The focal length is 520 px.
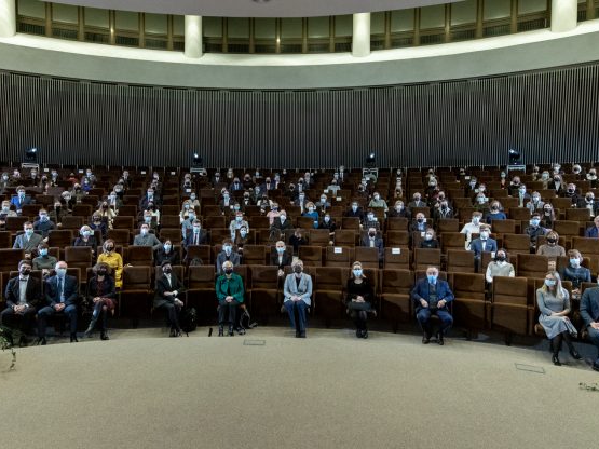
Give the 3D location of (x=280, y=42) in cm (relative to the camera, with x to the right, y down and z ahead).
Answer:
(-62, -560, 1610)

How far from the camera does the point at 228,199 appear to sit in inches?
436

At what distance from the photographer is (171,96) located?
1576 cm

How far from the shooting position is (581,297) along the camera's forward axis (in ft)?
18.0

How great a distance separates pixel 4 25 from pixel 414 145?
11879 millimetres

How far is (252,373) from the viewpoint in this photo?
4415mm

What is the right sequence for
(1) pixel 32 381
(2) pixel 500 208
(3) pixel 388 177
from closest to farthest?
1. (1) pixel 32 381
2. (2) pixel 500 208
3. (3) pixel 388 177

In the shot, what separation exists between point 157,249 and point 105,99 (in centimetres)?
938

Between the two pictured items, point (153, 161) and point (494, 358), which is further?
point (153, 161)

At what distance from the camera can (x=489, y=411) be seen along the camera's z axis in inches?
147

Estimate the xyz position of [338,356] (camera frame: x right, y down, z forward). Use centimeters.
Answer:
(37, 127, 506)

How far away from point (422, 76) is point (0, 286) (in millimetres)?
12603

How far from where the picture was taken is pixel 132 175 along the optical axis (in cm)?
1343

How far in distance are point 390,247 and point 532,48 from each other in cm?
900

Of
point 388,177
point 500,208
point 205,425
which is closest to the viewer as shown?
point 205,425

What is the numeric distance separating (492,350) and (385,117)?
11.2m

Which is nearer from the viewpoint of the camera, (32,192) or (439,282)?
(439,282)

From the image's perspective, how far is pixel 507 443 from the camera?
323cm

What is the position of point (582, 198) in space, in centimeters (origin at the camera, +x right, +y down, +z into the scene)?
(499, -47, 953)

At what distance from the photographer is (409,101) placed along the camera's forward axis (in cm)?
1571

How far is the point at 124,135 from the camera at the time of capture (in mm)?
15590

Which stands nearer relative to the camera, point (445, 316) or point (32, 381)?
point (32, 381)

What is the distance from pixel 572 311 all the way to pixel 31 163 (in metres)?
12.8
